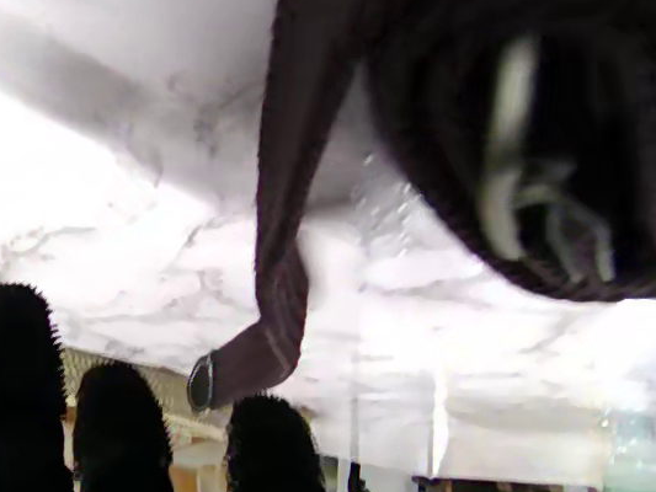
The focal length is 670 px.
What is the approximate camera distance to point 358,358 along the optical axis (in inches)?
14.09

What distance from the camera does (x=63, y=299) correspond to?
11.14 inches

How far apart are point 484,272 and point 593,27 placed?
4.80 inches

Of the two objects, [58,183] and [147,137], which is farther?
[58,183]

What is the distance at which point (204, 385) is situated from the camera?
350mm

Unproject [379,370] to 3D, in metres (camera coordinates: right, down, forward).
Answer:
(0.026, 0.068, 0.380)

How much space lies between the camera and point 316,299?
26.5cm

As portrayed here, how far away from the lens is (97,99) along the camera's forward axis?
14.0 centimetres

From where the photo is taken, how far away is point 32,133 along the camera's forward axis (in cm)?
15.3

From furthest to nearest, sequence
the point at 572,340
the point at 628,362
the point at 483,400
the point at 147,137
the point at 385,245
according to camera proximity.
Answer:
1. the point at 483,400
2. the point at 628,362
3. the point at 572,340
4. the point at 385,245
5. the point at 147,137

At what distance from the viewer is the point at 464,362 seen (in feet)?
1.142

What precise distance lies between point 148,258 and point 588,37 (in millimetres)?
154

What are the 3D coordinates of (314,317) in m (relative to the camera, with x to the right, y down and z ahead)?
(-0.007, 0.031, 0.292)

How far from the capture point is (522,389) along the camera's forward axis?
1.318ft

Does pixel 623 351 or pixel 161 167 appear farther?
pixel 623 351

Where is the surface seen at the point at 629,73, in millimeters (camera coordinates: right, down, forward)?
(45, -27, 125)

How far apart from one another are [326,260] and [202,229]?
1.73 inches

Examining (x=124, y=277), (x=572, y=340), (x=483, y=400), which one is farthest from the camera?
(x=483, y=400)

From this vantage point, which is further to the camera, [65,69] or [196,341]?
[196,341]

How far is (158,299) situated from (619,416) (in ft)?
1.003

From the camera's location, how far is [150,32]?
0.400ft

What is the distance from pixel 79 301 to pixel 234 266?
0.094 m

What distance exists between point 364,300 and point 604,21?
16.1cm
